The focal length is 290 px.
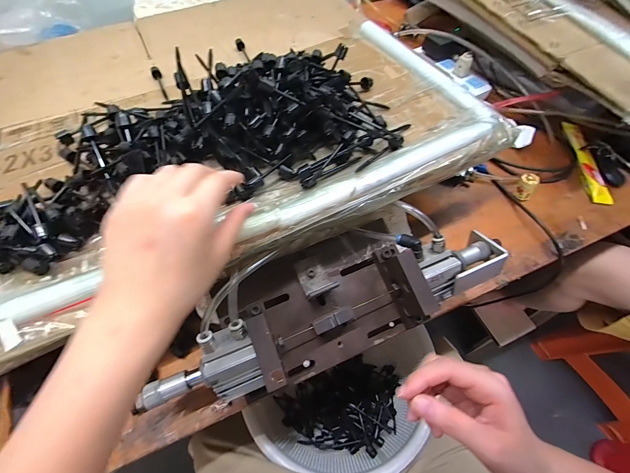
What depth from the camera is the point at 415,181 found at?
338 millimetres

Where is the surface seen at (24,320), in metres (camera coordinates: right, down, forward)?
(-0.252, 0.073, 0.248)

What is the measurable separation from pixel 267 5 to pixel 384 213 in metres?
0.529

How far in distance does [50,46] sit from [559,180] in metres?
0.963

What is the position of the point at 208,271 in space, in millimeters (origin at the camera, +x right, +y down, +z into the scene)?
(-73, 24, 196)

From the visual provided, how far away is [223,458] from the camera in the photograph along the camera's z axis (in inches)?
18.07

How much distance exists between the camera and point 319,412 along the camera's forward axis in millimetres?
571

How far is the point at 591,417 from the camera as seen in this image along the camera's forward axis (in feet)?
2.998

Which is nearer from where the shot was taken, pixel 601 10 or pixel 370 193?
pixel 370 193

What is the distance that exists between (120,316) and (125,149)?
0.678 ft

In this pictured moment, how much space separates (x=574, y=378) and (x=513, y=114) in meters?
0.906

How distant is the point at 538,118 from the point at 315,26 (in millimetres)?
476

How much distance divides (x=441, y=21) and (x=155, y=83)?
72.8 cm

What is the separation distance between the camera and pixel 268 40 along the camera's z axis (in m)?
0.523

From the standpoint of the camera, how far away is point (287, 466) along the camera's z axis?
44.4 cm

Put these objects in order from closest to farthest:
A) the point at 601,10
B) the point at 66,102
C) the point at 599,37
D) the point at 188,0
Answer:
1. the point at 66,102
2. the point at 599,37
3. the point at 601,10
4. the point at 188,0

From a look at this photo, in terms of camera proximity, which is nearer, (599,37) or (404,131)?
(404,131)

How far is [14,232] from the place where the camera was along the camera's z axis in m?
0.269

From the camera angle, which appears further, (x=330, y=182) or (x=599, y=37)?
(x=599, y=37)

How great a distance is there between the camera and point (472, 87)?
623 millimetres

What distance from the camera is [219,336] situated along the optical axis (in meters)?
0.294

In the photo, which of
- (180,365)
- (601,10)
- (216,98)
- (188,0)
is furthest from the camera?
(188,0)

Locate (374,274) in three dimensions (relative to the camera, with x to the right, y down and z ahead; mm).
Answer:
(80, 50, 379)
